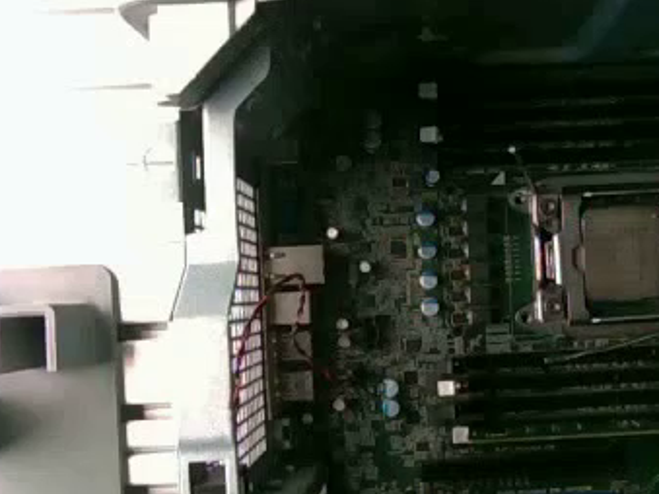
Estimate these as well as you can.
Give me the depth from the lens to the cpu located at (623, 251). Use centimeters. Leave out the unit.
34.2

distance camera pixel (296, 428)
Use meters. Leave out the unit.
0.345

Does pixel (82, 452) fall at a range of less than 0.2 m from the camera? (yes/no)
no

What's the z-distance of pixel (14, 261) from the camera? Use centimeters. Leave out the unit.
39.9

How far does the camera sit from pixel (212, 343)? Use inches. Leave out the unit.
9.0

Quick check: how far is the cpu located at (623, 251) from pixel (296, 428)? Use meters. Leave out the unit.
0.169

